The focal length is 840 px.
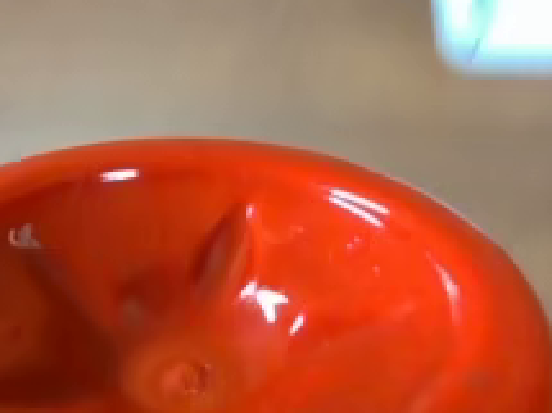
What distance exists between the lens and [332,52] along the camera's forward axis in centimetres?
40.8

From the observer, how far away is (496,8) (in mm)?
362

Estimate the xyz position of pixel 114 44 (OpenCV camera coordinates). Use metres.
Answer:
(-0.089, -0.088, 0.459)

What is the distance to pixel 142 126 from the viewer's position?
0.42 m

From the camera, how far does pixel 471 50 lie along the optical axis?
15.07 inches

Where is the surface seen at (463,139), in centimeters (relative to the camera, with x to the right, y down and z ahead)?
(7.7, -2.7, 36.4)

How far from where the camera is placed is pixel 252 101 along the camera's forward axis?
0.41 metres

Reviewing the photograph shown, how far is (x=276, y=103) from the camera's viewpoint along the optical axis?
0.40 m

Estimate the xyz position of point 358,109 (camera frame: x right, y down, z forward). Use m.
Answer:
(0.035, -0.043, 0.388)

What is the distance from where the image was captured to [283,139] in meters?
0.39

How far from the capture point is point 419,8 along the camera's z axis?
0.40 m

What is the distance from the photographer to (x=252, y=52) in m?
0.42
